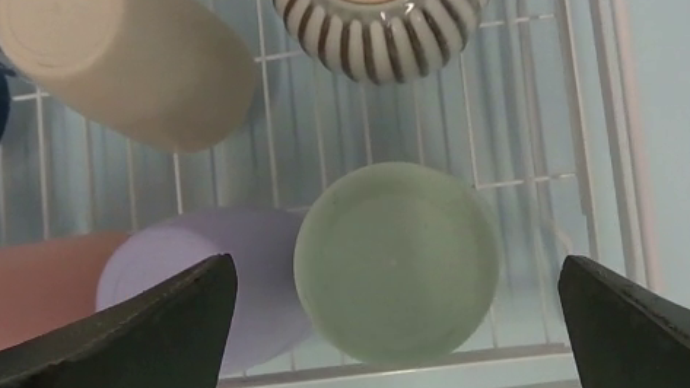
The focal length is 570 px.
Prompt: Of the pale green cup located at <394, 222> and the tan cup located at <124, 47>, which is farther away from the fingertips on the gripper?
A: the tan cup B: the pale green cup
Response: A

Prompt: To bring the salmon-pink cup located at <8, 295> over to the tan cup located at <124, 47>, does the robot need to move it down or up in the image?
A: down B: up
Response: B

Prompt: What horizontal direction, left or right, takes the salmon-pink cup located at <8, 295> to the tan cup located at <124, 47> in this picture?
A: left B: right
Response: B

